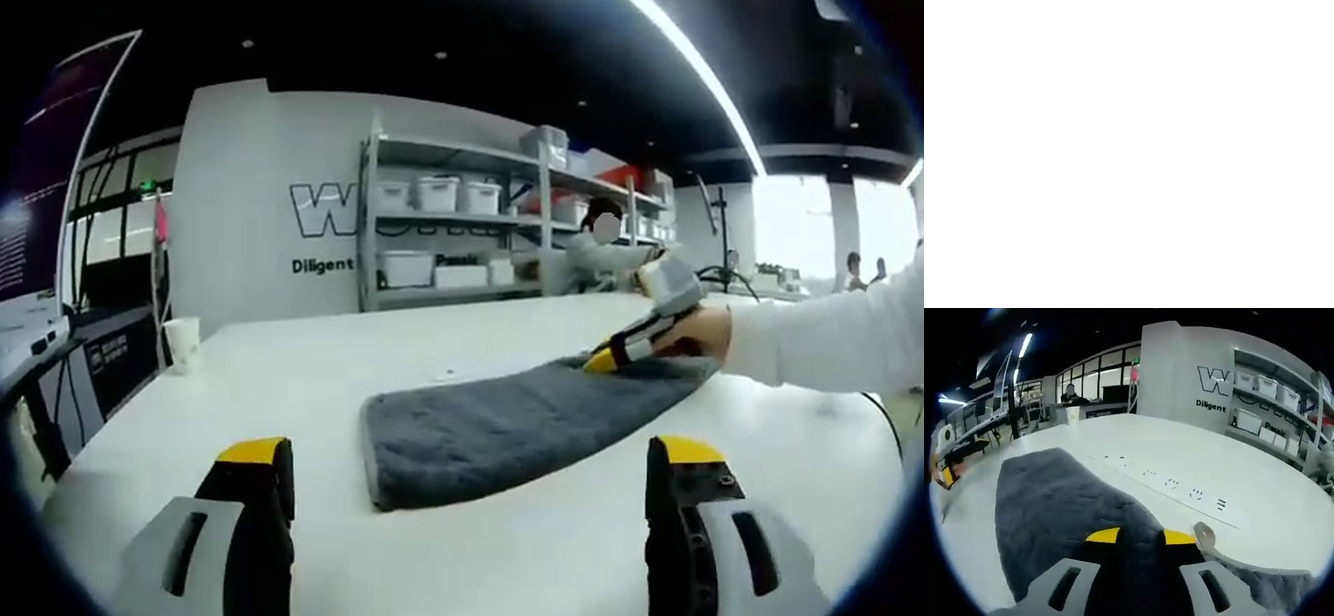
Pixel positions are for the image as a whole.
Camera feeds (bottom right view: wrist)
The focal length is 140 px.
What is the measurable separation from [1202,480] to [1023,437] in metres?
0.661

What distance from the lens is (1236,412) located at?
1.424m

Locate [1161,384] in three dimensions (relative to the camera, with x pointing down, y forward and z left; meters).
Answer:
(-1.533, 2.111, -0.451)

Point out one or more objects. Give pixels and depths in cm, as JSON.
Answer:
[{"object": "folded grey towel", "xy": [1071, 520], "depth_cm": 12.5}]

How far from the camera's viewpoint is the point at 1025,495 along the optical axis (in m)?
0.134

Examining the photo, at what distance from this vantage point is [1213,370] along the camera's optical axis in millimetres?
1544

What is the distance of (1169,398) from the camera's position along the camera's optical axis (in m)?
2.180

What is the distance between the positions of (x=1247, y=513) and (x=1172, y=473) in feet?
0.504

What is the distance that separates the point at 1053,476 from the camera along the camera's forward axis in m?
0.178

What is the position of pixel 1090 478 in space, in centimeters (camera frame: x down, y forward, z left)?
(1.5, 18.3, 6.5)

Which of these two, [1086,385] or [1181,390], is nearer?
[1181,390]

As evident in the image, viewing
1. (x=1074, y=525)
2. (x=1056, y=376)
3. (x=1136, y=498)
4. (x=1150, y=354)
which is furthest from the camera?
(x=1056, y=376)

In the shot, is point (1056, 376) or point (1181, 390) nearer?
point (1181, 390)

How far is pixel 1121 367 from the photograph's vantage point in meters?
3.045

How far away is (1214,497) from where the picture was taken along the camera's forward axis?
7.30 inches

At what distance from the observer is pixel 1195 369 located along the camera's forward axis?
5.596 feet

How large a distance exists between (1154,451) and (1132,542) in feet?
0.833

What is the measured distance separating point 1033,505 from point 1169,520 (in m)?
0.168
